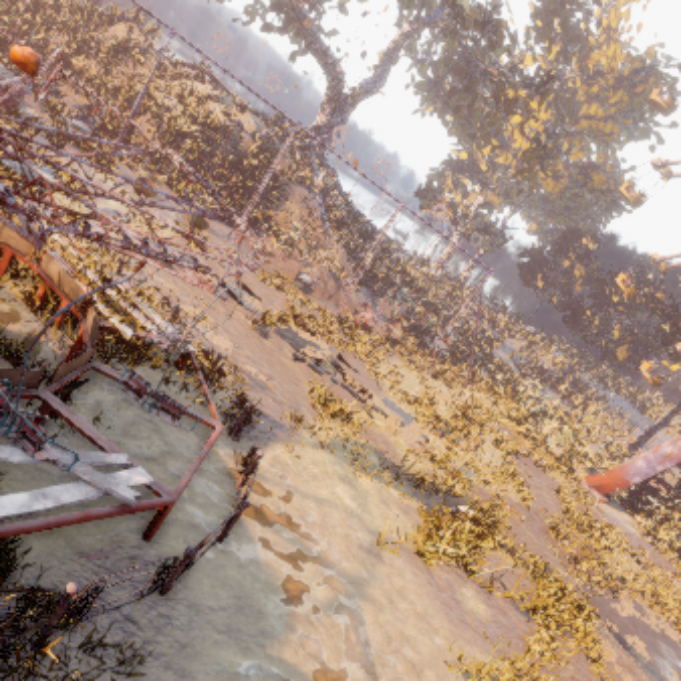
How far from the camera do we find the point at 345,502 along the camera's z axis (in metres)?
14.7

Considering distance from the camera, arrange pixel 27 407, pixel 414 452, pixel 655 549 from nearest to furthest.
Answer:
1. pixel 27 407
2. pixel 414 452
3. pixel 655 549

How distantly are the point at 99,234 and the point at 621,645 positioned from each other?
18.1 metres

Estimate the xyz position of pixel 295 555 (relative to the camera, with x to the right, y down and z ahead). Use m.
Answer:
(-0.86, 4.13, 11.79)

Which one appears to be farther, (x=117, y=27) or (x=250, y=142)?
(x=117, y=27)

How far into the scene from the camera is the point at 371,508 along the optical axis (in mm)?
15255

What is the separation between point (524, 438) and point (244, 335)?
746 inches

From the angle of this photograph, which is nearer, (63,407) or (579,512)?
(63,407)

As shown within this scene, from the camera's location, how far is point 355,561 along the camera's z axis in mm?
12804

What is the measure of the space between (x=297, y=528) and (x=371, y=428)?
874 cm

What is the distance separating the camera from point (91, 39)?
4153 cm

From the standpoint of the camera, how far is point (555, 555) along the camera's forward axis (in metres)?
21.6

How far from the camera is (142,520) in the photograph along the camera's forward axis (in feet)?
33.5

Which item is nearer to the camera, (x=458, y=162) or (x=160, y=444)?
(x=160, y=444)

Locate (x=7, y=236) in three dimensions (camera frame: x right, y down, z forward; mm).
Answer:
(-6790, -1968, 13924)

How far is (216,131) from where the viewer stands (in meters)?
36.5

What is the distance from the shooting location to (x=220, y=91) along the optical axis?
42.7 m

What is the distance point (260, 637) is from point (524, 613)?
28.7ft

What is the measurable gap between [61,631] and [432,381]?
26.9 metres

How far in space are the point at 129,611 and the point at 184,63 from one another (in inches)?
1666

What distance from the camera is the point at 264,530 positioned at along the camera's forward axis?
1191 cm

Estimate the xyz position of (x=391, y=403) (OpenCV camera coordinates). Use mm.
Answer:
(2052, 2654, 25339)

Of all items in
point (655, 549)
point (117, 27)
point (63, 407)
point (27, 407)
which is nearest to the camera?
point (63, 407)
